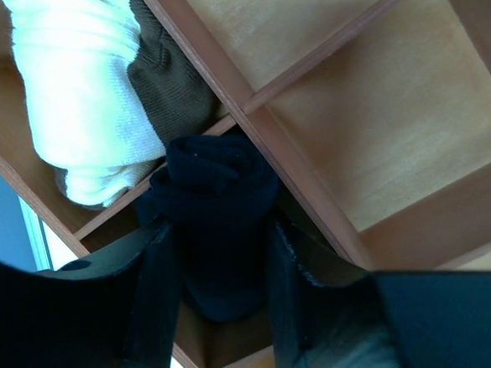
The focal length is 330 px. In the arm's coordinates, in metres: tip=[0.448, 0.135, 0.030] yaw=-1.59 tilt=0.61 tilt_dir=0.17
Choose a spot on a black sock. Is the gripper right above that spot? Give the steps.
Black sock: pixel (216, 208)
Where the gripper would land: (226, 207)
Offset right in the image ≈ 0.004 m
Offset up in the image ≈ 0.015 m
Image right, in the arm's axes = (cos(yaw), sin(yaw)) = (cos(-1.59), sin(-1.59)) = (-0.019, -1.000)
Image up, in the arm's axes = (-sin(yaw), cos(yaw)) = (1.000, -0.019)
Move = offset right × image right + offset up × image up = 0.004 × (-0.019, -1.000) + 0.015 × (1.000, -0.019) = (0.015, -0.004) m
New position = tip + move = (0.448, 0.135) + (0.015, -0.004) = (0.463, 0.131) m
Length of the move = √(0.015² + (-0.004)²) = 0.016 m
Lined up (within 0.02 m)? 0.016 < 0.02, so yes
